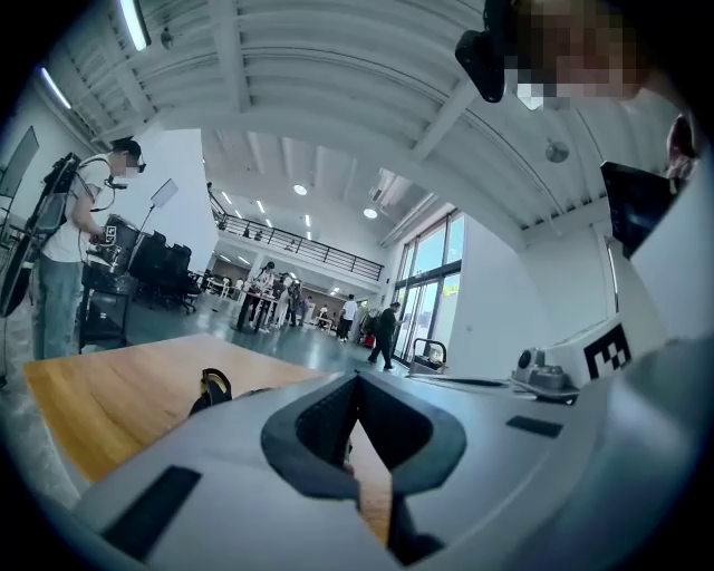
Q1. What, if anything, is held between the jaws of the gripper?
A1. Nothing appears to be held.

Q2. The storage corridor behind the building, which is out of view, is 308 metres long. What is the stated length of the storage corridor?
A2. 308 metres

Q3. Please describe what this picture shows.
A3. A wide-angle view from a gripper shows a wooden tabletop in a spacious white hall with a balcony, tall windows and several people standing or working.

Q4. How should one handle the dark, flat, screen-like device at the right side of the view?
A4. Hold it gently by its edges.

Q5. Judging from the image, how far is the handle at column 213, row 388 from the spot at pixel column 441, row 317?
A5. Somewhere around 438 cm.

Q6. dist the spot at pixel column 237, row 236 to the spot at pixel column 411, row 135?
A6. That's roughly 700 cm.

